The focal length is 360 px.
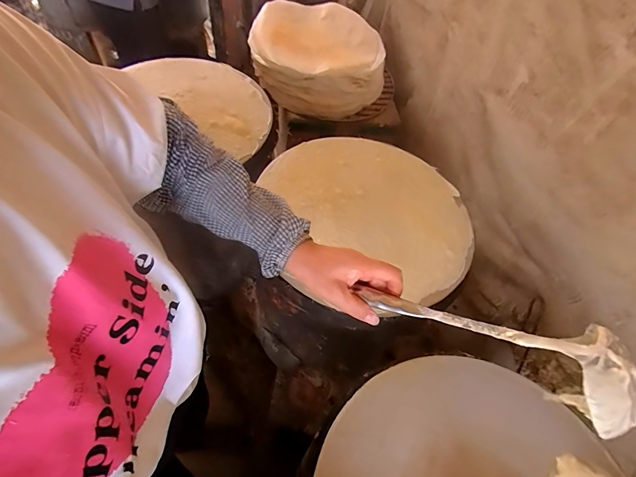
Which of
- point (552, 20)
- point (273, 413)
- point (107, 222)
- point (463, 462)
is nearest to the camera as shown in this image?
point (107, 222)

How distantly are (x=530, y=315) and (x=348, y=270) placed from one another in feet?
2.06

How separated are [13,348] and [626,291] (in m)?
0.78

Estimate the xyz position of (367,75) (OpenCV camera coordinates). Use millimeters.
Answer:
(138, -467, 1084)

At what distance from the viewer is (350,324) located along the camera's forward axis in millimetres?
549

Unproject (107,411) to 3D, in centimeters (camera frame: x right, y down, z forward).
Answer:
(-16.2, 13.3, 26.3)

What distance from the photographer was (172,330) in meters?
0.36

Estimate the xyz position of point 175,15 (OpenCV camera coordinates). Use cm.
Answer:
(-76.2, -117.4, 194.7)

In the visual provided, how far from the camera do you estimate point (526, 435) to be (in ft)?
1.52

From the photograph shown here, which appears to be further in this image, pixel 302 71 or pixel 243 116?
pixel 302 71

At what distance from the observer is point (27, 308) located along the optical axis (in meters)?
0.20

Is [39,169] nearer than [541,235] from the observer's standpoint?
Yes

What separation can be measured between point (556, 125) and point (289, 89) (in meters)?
0.66

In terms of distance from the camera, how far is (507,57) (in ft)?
2.79

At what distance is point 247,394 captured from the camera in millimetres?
1204

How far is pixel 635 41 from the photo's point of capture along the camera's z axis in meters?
0.59

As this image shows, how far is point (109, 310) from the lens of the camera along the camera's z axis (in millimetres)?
269

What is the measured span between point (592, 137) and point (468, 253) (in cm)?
28.9

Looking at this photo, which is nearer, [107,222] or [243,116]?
[107,222]

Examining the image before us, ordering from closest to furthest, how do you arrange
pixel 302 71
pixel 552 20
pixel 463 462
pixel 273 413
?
pixel 463 462, pixel 552 20, pixel 273 413, pixel 302 71

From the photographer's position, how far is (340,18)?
1215mm

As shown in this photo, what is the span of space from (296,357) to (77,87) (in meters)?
0.68

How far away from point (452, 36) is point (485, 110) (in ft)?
0.81
